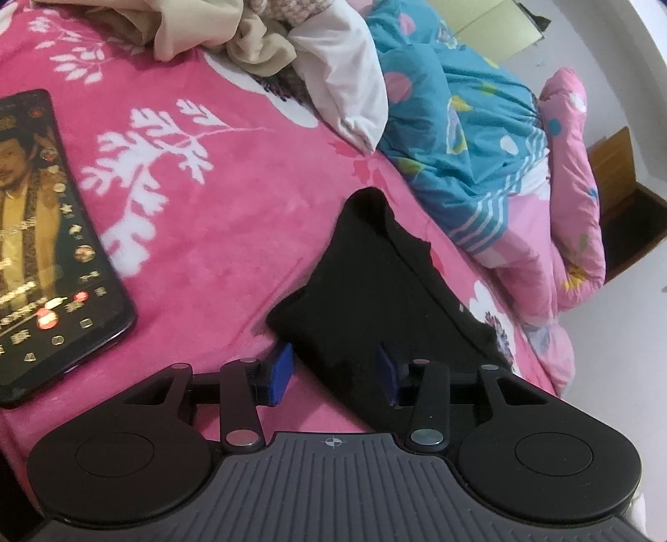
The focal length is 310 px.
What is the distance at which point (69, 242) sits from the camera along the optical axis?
92 mm

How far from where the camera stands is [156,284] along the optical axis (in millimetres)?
120

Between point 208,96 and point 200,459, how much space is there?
0.276 m

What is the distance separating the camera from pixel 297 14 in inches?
11.14

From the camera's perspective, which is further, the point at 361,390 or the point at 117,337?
the point at 361,390

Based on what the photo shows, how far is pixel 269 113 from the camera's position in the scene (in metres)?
0.305

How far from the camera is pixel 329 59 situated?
1.078 feet

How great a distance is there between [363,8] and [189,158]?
632 millimetres

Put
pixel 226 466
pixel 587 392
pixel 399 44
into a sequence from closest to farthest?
pixel 226 466
pixel 399 44
pixel 587 392

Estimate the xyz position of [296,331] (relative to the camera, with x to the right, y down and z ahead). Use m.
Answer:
(-0.020, 0.030, 0.159)

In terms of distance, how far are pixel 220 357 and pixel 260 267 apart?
0.065 meters

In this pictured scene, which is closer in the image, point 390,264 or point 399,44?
point 390,264

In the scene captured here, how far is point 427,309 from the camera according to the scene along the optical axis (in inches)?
11.90

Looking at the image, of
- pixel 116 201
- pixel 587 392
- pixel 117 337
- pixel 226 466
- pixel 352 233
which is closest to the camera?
pixel 226 466

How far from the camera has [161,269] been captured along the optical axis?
0.125 meters

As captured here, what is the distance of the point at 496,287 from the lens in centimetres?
65.6

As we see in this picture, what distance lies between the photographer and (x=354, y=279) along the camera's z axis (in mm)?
236

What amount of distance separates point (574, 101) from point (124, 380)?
1012 mm

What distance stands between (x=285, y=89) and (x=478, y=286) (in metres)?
0.483

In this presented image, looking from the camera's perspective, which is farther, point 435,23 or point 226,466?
point 435,23

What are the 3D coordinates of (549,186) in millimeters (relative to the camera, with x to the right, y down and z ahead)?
(576, -233, 672)

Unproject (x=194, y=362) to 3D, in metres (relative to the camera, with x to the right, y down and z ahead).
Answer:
(-0.056, 0.036, 0.113)

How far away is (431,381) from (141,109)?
0.738ft
